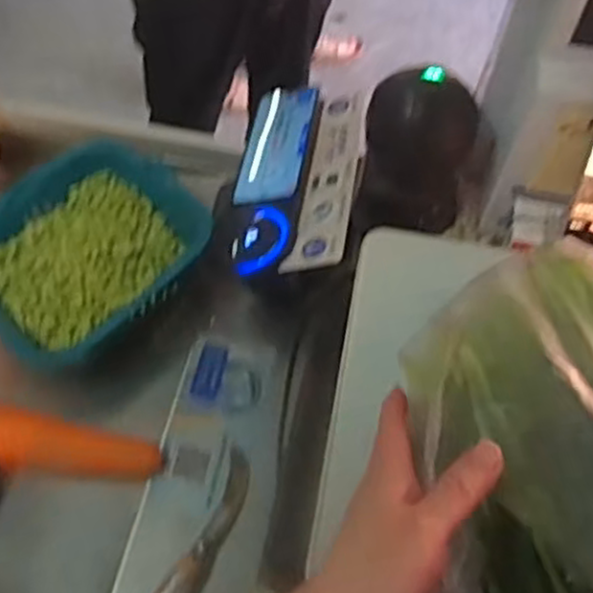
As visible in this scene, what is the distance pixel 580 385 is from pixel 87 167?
608 millimetres

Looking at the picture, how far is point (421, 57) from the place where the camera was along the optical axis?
2.433 metres

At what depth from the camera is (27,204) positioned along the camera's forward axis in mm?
808

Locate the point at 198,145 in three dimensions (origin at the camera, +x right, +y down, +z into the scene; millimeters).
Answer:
(-121, -189, 900)

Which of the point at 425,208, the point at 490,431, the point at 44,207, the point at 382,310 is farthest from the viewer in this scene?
the point at 44,207

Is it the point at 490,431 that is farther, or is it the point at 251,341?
the point at 251,341

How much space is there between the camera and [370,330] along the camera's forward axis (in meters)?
0.494

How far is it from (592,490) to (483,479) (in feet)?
0.190

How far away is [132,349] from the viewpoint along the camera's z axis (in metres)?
0.756

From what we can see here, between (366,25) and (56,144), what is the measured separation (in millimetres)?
1665

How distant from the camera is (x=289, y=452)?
1.925 feet

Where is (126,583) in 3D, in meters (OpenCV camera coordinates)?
(-0.137, 0.231, 0.624)

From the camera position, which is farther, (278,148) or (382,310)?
(278,148)

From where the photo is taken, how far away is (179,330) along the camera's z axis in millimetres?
758

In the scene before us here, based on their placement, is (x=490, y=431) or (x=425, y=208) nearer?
(x=490, y=431)

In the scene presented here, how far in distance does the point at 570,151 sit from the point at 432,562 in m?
0.335

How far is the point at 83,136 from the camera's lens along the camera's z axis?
3.055 feet

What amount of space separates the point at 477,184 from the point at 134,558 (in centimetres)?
44.8

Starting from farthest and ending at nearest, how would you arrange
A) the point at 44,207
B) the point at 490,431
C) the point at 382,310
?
1. the point at 44,207
2. the point at 382,310
3. the point at 490,431

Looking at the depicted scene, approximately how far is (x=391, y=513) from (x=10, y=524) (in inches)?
17.50

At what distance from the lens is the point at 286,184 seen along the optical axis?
73.4cm

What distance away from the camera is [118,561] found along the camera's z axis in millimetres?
637

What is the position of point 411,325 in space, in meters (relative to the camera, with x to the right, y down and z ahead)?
(0.076, 0.018, 0.487)
